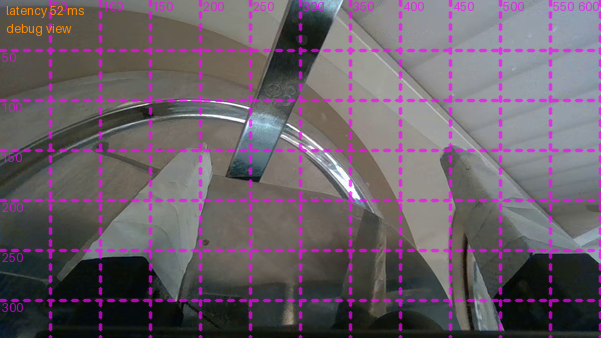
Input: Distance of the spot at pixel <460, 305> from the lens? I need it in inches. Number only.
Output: 11.2
